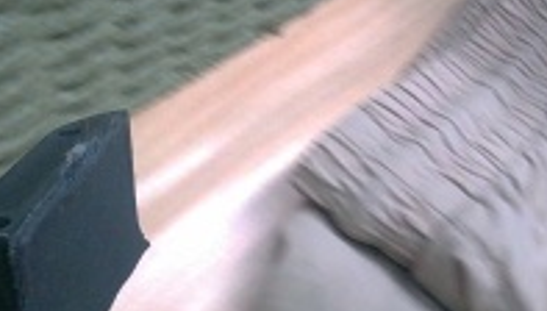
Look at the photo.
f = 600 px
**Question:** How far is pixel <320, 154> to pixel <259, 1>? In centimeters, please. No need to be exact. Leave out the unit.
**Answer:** 8

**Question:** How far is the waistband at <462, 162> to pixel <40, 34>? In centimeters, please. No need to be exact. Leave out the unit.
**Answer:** 16

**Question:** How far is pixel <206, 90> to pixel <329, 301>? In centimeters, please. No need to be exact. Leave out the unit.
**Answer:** 10

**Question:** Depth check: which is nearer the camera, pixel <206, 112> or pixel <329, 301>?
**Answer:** pixel <329, 301>

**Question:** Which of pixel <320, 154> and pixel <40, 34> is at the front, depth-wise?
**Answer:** pixel <40, 34>

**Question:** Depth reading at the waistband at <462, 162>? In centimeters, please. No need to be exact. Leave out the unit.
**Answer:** 24

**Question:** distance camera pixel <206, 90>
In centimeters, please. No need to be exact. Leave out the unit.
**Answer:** 25

